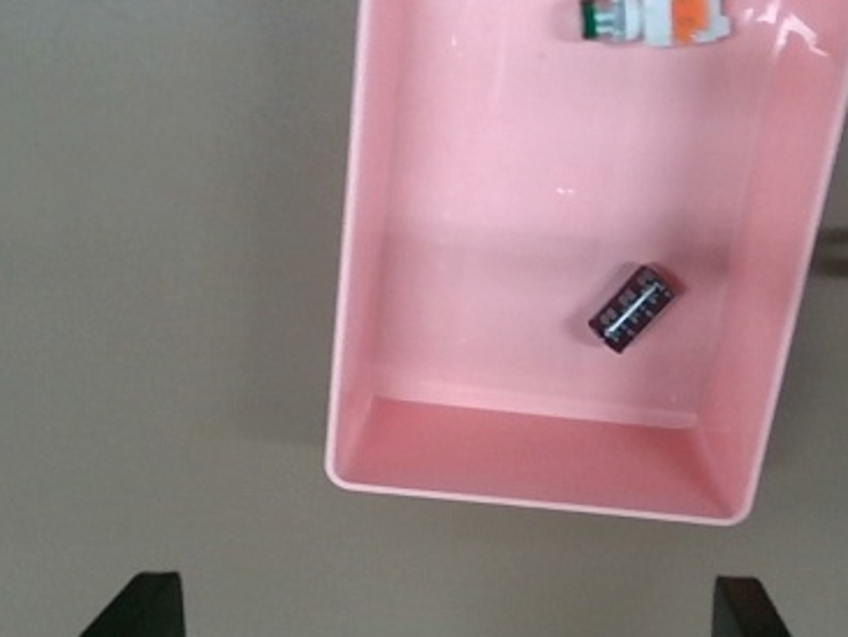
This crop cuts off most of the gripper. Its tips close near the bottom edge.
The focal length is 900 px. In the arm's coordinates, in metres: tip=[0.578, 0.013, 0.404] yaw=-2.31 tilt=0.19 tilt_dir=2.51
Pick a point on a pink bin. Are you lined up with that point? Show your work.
Pink bin: pixel (531, 158)
Going straight down, the gripper lands at: (474, 213)
Error right in the picture ≈ 0.036 m
Error up in the picture ≈ 0.033 m
Picture right, in the arm's axes = (cos(yaw), sin(yaw)) = (cos(-2.31), sin(-2.31)) = (-0.674, -0.739)
Picture up, in the arm's axes = (-sin(yaw), cos(yaw)) = (0.739, -0.674)
Move = error right × picture right + error up × picture up = 0.036 × (-0.674, -0.739) + 0.033 × (0.739, -0.674) = (0.000, -0.049) m
Goal = tip + move = (0.578, 0.013) + (0.000, -0.049) = (0.578, -0.036) m
Length of the move = √(0.000² + (-0.049)²) = 0.049 m
Lined up (within 0.02 m)? 0.049 ≥ 0.02, so no
